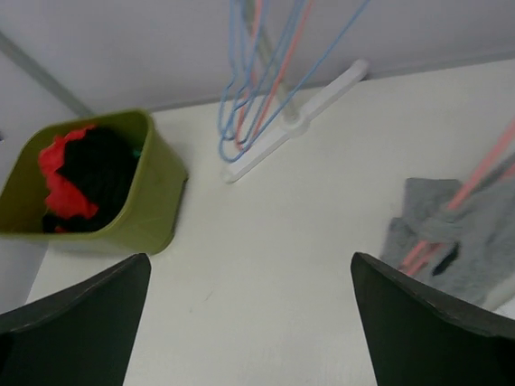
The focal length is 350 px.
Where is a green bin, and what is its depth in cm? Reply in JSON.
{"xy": [144, 226], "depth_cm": 64.8}
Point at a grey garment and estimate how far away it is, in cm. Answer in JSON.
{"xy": [502, 241], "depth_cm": 43.6}
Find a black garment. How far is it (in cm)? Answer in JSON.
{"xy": [99, 164], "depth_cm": 68.9}
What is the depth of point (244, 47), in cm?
73.3
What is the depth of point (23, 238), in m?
0.681
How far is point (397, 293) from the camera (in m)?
0.105
